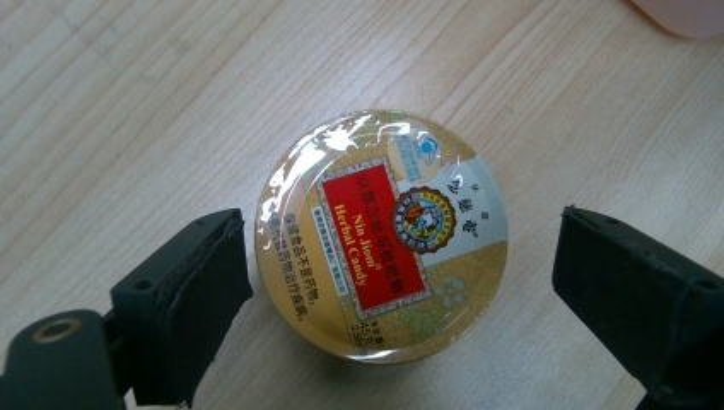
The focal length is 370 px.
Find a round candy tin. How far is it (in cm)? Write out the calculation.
Pixel: (383, 222)
Opposite edges: (381, 111), (381, 363)
Apparent size = 363 - 111 = 252 px
Real size ≈ 6.7 cm
Depth = focal length · real size / apparent size = 370 · 6.7 / 252 = 9.8 cm
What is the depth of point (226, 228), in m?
0.089
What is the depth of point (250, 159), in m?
0.122
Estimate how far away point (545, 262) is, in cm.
12.5
